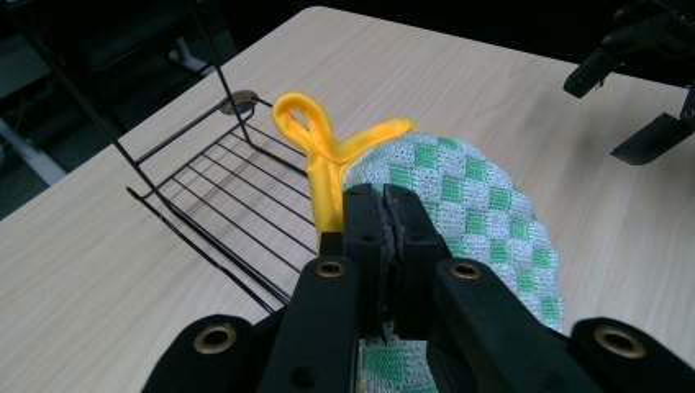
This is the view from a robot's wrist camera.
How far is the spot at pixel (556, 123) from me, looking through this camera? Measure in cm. 36.2
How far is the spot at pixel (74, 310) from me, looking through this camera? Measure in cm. 28.7
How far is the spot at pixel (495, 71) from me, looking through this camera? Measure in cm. 42.5
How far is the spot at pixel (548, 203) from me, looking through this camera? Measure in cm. 30.3
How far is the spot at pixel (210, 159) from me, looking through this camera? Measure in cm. 38.0
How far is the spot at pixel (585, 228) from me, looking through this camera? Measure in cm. 28.5
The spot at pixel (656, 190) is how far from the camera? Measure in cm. 30.1
